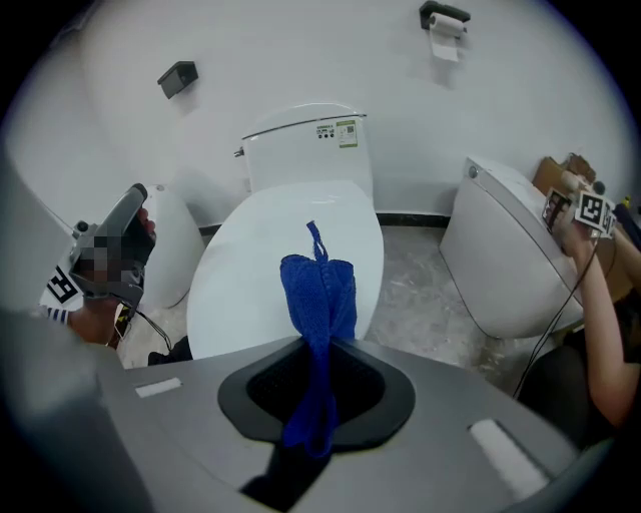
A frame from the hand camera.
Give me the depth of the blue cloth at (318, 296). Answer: Roughly 10.8 centimetres.
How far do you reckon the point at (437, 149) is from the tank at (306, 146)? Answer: Roughly 64.9 centimetres.
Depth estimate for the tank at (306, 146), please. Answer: Roughly 36.9 centimetres.
